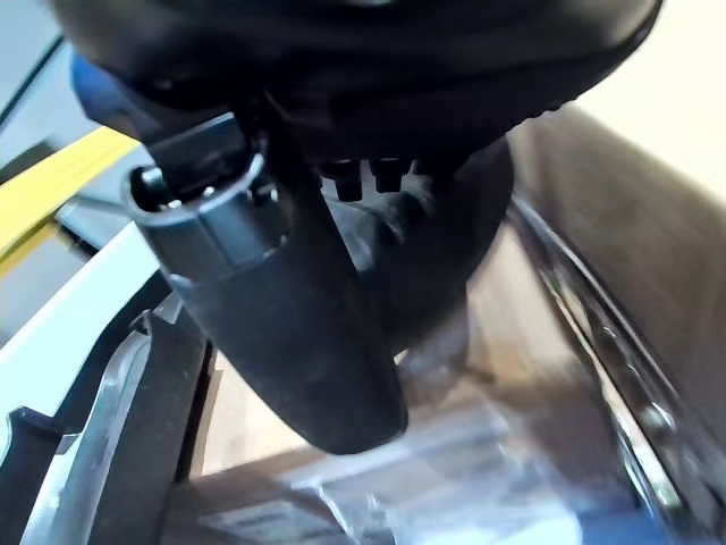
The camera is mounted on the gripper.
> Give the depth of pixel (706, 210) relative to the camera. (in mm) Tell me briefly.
Roughly 80 mm.
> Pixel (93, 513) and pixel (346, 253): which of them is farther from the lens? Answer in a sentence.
I'd go with pixel (93, 513).
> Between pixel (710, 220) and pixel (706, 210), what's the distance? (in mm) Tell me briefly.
Somewhere around 3 mm.
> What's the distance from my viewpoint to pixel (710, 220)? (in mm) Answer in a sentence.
That's 78 mm.
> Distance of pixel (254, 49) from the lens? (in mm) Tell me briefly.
Close to 43 mm.
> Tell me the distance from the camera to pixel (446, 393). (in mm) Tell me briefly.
Roughly 131 mm.
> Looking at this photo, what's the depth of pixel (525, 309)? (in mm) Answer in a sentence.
I'd estimate 134 mm.
